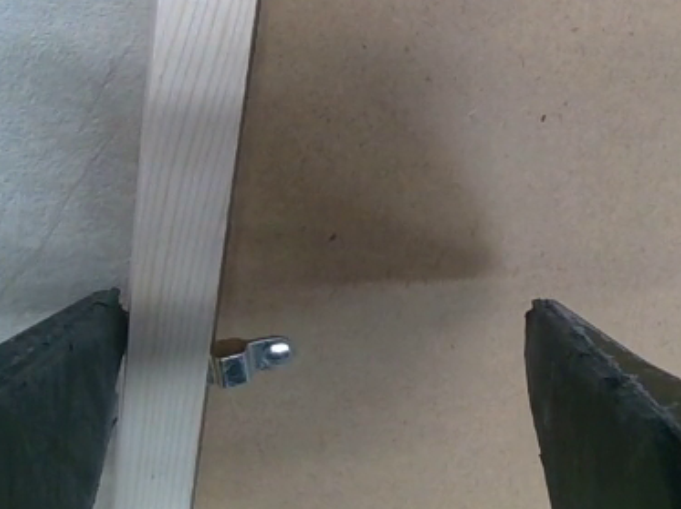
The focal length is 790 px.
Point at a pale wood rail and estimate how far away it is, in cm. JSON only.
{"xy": [203, 104], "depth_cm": 14.1}
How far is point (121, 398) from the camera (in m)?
0.16
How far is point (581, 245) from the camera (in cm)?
17.8
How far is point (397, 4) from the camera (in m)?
0.14
